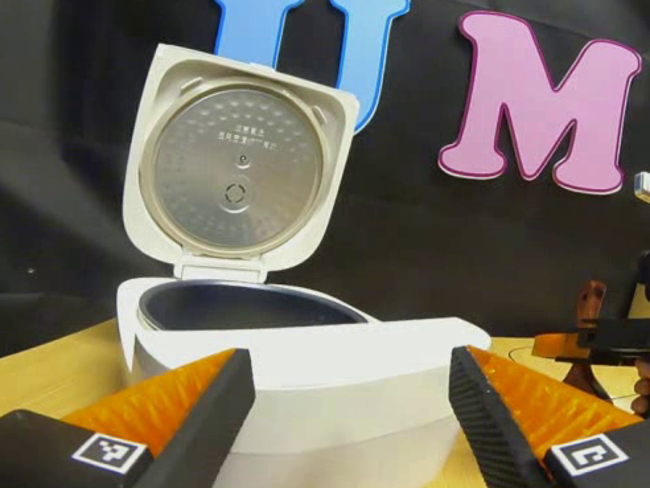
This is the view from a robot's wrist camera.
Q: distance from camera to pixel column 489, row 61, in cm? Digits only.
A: 58.0
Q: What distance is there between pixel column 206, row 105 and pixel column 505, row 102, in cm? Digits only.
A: 47.0
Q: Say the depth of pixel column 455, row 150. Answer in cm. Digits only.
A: 63.9
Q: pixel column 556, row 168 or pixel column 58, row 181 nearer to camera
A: pixel column 556, row 168
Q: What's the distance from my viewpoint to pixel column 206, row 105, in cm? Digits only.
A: 39.8
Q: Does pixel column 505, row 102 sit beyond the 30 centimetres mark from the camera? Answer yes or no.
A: Yes
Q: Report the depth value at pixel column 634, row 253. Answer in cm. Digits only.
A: 62.6
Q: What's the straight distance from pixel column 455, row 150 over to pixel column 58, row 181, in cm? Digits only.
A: 74.6
